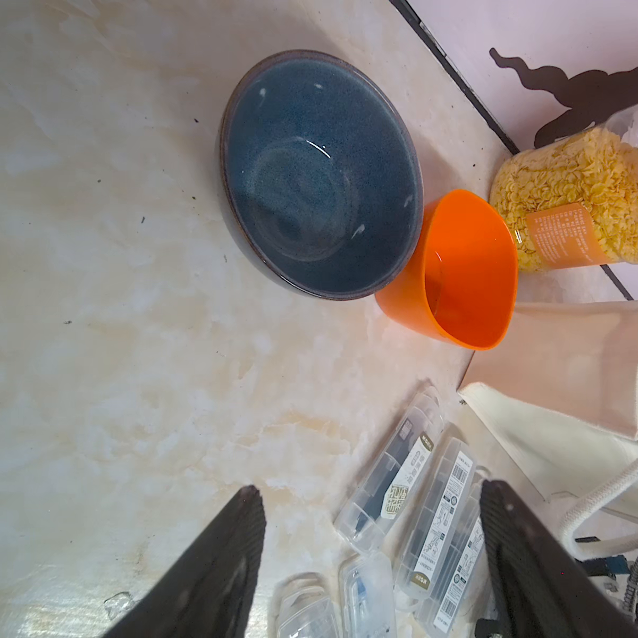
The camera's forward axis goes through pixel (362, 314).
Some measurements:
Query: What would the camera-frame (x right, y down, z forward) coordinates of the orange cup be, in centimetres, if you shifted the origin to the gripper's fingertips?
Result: (8.1, -6.1, 25.3)
